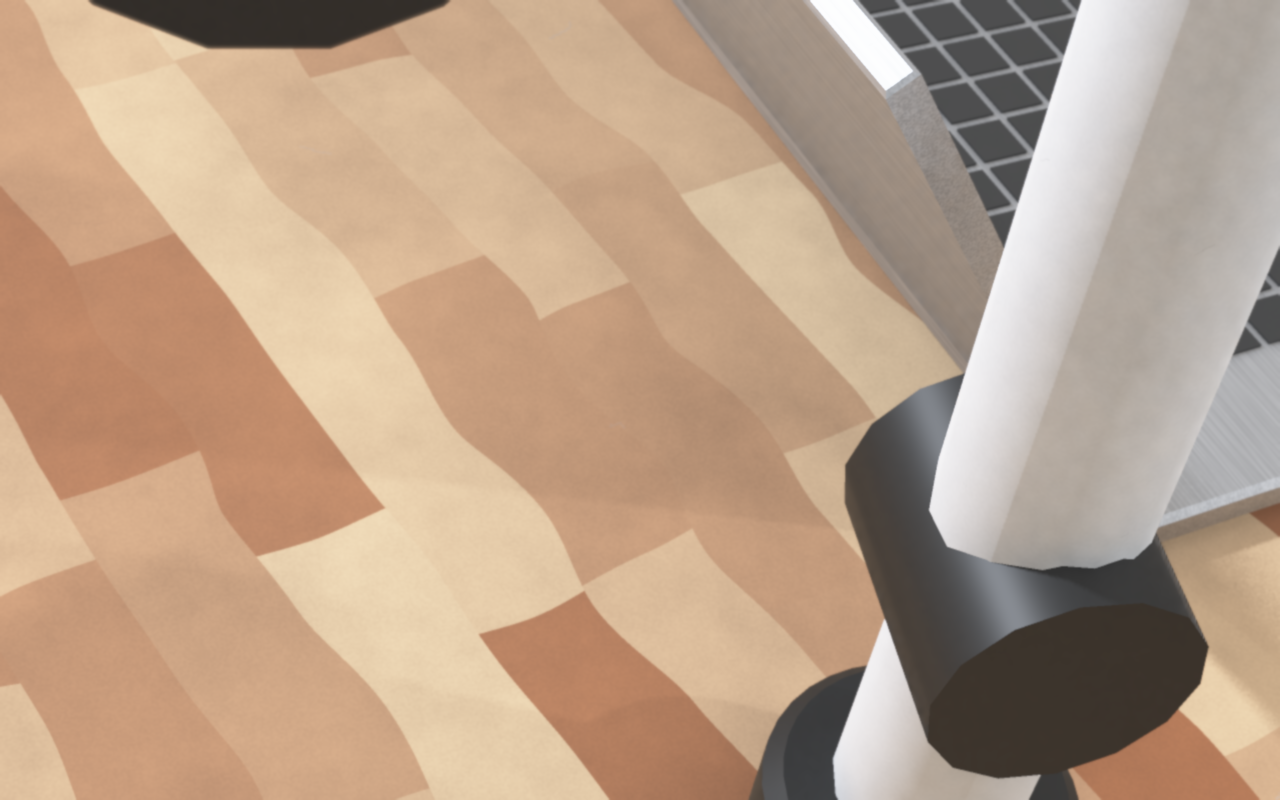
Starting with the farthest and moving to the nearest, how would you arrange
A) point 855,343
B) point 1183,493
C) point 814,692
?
point 855,343, point 1183,493, point 814,692

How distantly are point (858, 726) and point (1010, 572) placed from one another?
0.08 meters

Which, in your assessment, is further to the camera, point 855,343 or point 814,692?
point 855,343

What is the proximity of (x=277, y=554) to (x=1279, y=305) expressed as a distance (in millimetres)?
304

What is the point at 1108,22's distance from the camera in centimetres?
34.0

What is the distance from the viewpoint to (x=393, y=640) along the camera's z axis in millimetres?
549

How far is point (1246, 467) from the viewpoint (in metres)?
0.62

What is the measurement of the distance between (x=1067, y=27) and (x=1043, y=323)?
391mm

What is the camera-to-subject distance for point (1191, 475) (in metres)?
0.61

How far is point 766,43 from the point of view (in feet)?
1.84

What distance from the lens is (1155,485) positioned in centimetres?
40.1

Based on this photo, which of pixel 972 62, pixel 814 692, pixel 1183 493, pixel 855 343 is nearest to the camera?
pixel 814 692

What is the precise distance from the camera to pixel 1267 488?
614 millimetres

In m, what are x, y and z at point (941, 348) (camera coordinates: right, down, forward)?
(0.087, -0.015, 0.650)

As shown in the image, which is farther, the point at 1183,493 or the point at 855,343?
the point at 855,343

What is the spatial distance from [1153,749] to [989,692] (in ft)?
0.51

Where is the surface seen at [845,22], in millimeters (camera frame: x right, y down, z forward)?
(39, -71, 428)

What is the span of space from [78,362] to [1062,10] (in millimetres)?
350

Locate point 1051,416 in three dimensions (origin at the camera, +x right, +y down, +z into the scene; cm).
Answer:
(7.1, 0.3, 38.8)

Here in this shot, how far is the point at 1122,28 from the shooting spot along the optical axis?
0.34m

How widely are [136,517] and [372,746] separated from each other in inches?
3.51

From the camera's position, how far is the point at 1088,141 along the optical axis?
35.2 centimetres
